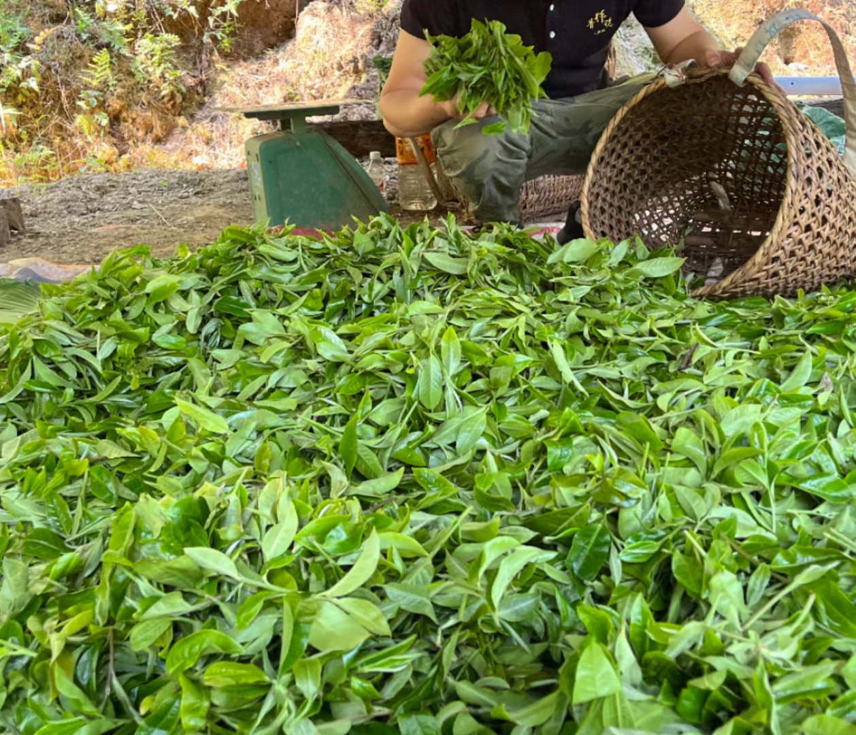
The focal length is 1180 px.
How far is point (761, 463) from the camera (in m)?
1.37
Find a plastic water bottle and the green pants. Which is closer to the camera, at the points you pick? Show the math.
Plastic water bottle: at (414, 175), depth ≈ 310.8 cm
Green pants: at (529, 152), depth ≈ 229.1 cm
Depths: 229.1 < 310.8
Closer to the camera: green pants
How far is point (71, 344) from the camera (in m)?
1.63
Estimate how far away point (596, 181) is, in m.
2.03
